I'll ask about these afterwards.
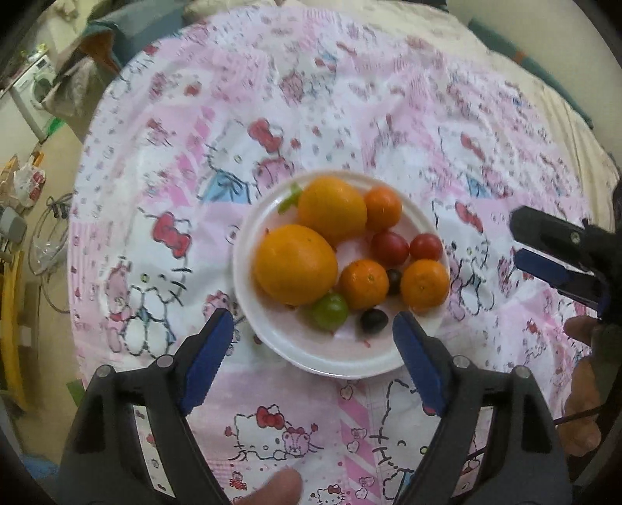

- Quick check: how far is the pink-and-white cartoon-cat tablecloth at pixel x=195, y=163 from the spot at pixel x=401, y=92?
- 12.8 inches
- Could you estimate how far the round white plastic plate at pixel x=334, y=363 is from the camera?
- 6.5 inches
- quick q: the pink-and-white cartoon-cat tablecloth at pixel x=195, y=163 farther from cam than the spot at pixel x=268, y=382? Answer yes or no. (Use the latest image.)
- Yes
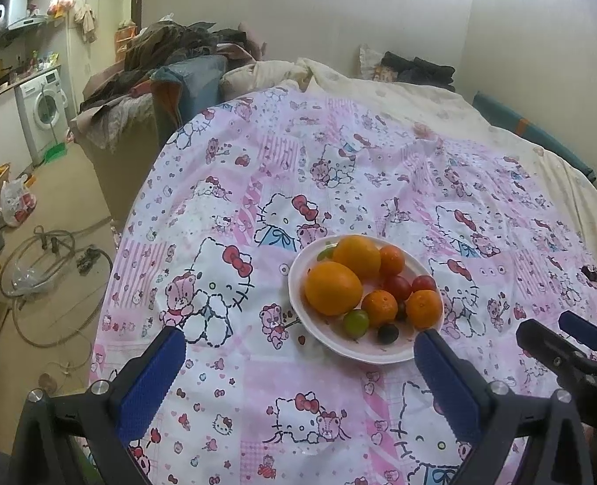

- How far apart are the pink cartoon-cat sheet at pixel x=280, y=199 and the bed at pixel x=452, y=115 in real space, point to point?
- 42.3 inches
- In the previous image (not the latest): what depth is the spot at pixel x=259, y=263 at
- 6.8 inches
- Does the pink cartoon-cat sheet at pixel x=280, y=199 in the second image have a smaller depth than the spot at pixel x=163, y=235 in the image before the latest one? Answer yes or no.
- No
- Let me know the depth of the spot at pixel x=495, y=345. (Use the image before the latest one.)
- 7.4 inches
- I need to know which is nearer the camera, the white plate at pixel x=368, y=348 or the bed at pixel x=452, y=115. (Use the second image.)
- The white plate
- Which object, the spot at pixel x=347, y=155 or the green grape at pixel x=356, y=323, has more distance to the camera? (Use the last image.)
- The spot at pixel x=347, y=155
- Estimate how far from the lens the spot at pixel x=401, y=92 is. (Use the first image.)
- 12.1 inches
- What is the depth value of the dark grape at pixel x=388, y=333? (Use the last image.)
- 10.8 inches
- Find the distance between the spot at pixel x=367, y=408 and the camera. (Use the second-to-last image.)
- 6.7 inches
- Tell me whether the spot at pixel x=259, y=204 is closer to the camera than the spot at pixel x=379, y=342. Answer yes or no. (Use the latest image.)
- No
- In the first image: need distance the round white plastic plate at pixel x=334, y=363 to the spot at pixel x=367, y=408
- 2.4 inches
